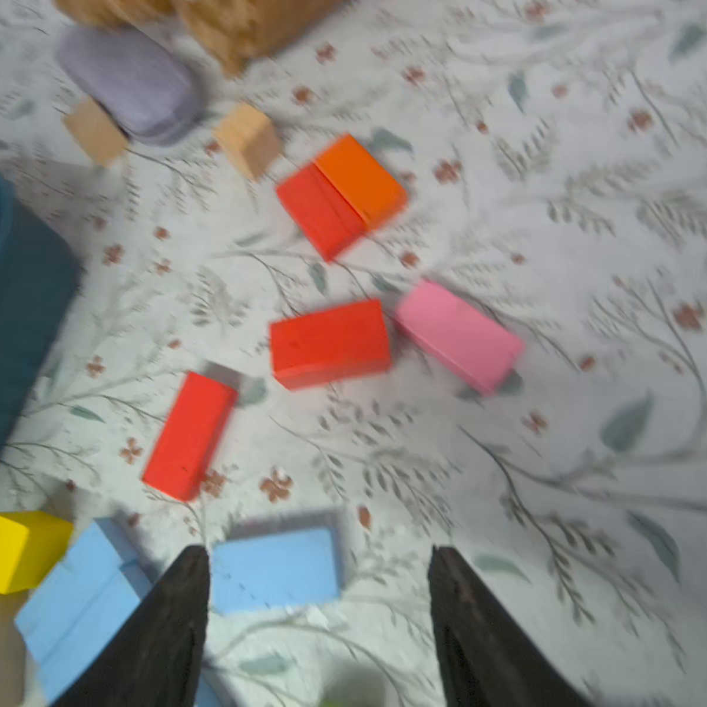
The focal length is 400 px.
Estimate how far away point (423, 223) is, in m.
0.24
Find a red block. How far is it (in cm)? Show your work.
Location: (196, 420)
Opposite edges: (164, 426), (214, 447)
Apparent span = sqrt((214 - 164)^2 + (447 - 426)^2) = 54 px
True span ≈ 3.1 cm
Depth = focal length * true span / apparent span = 400 * 3.1 / 54 = 23.0 cm
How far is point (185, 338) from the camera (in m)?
0.25
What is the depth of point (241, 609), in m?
0.18
